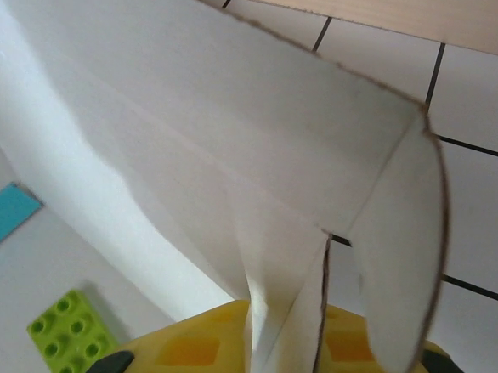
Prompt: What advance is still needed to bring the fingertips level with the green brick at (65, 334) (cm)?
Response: approx. 6 centimeters

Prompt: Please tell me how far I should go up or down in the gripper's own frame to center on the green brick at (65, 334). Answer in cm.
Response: 8 centimeters down

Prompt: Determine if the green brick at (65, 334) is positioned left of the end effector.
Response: yes

